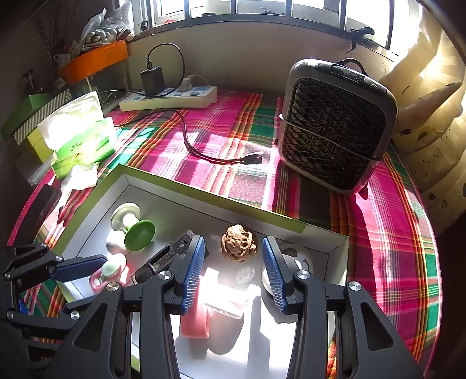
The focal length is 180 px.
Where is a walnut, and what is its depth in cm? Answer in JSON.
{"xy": [238, 244], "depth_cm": 12.6}
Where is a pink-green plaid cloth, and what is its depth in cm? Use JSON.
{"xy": [240, 124], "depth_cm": 28.3}
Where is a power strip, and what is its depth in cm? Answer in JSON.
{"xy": [199, 96], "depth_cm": 31.4}
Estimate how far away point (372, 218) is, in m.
0.164
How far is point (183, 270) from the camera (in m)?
0.083
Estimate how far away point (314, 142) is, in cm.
16.0
